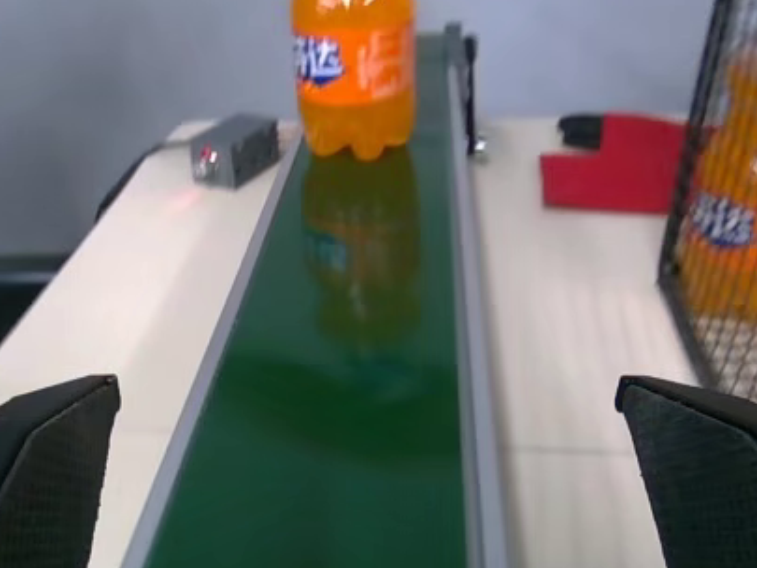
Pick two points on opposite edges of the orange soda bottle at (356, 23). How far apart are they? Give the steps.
Real size ≈ 6.3 cm
Endpoints: (292, 26), (413, 22)
Size in the image = √((413 − 292)² + (26 − 22)²) = 121 px
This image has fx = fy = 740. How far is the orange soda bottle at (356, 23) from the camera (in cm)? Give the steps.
Distance = focal length × real size / size in the image = 740 × 6.3 / 121 = 38.5 cm
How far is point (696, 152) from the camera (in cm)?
34.9
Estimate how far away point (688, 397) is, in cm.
8.7
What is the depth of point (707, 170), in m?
0.346
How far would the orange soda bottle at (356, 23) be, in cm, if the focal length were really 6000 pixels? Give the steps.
Distance = focal length × real size / size in the image = 6000 × 6.3 / 121 = 312.4 cm
